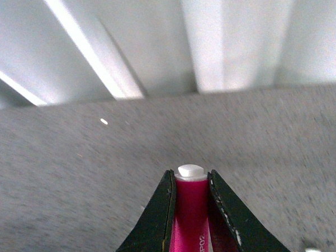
### Can you tell me whether the surface at (145, 152) or the pink pen located at (190, 214) is closer to the camera? Tell me briefly.
It looks like the pink pen located at (190, 214) is nearer.

### Tell me whether the surface at (97, 177) is closer to the camera than the surface at (71, 6).
No

### If I drew a straight line from the surface at (106, 18) to the surface at (136, 37), how long would it be? Give it in centimetres. Tell me briefly.
I'd say 5 cm.

### What depth does the camera see the surface at (136, 37) at? Give it in centimetres. Tell me briefly.
Roughly 28 cm.

